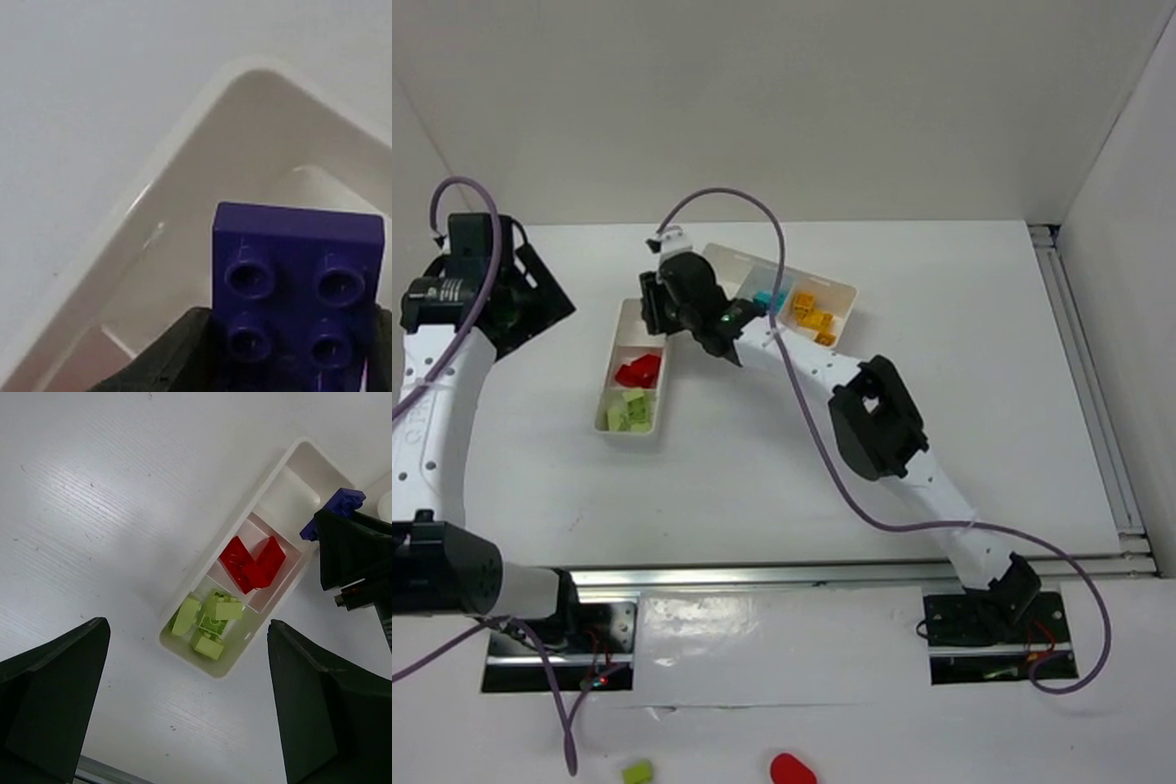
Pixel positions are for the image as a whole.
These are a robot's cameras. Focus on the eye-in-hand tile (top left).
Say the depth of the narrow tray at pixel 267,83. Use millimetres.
Depth: 195 millimetres.
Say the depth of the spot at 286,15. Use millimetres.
Depth: 264 millimetres.
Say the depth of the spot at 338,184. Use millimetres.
Depth: 230 millimetres.
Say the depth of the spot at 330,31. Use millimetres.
Depth: 255 millimetres.
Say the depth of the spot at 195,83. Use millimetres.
Depth: 272 millimetres.
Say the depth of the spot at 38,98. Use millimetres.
Depth: 300 millimetres.
